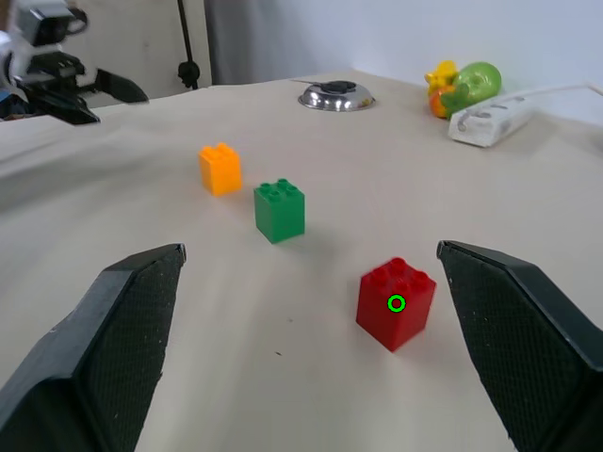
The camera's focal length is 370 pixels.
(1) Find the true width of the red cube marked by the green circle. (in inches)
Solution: About 2.0 inches
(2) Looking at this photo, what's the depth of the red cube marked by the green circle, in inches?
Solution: About 8.1 inches
